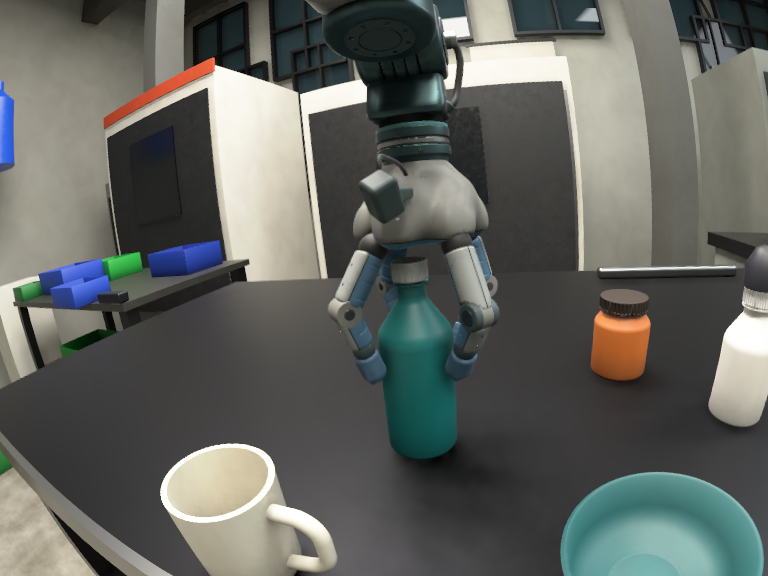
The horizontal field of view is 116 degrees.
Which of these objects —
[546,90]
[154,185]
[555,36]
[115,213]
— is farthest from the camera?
[555,36]

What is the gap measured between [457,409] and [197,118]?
8.057ft

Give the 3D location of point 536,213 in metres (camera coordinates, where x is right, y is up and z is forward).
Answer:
(0.822, 0.402, 1.914)

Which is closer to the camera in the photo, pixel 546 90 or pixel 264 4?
pixel 546 90

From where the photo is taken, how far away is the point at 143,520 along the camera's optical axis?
244 mm

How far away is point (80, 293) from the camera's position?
118.7 centimetres

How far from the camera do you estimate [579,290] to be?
0.77 meters

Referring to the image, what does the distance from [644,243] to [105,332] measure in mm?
4594

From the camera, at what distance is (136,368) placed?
58.1cm

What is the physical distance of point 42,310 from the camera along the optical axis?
6.657ft

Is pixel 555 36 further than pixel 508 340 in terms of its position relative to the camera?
Yes

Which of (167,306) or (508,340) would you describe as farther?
(167,306)

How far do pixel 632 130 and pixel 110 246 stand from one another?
5.39 metres

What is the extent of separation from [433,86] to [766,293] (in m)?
0.35

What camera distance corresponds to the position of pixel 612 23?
2576 mm

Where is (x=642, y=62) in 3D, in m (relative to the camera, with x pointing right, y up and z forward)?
(1.444, 1.260, 1.517)

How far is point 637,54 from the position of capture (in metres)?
1.55

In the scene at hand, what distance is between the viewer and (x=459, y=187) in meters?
0.27

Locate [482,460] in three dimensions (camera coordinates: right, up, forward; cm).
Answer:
(8.9, -15.6, 31.2)

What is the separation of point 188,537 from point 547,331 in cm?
56.2

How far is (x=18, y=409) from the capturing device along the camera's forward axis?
41.2 centimetres

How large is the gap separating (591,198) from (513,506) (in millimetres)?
3584

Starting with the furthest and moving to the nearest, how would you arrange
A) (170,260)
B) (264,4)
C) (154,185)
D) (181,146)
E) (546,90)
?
1. (264,4)
2. (154,185)
3. (181,146)
4. (546,90)
5. (170,260)
